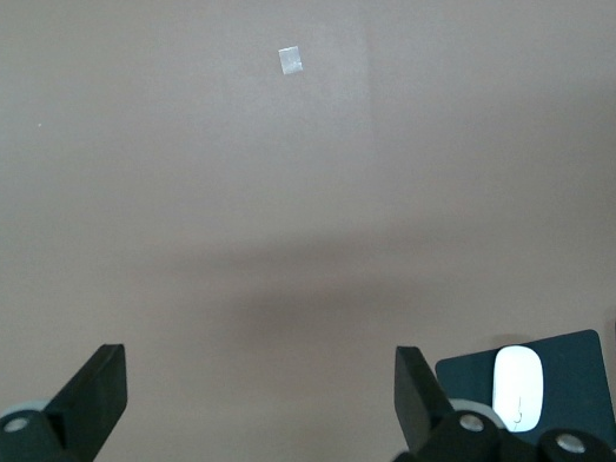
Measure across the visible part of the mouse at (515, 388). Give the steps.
Real size ≈ 5.9 cm
Edges: (492, 388), (543, 388)
Size in pixels = 543 - 492 = 51 px
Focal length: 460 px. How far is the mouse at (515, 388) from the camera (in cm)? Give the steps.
Distance from the camera = focal length · real size / size in pixels = 460 · 5.9 / 51 = 53.2 cm
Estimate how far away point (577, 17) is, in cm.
52.3
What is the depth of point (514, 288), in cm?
56.5
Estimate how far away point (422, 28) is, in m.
0.533
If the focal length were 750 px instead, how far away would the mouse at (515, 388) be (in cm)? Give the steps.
Distance from the camera = focal length · real size / size in pixels = 750 · 5.9 / 51 = 86.8 cm
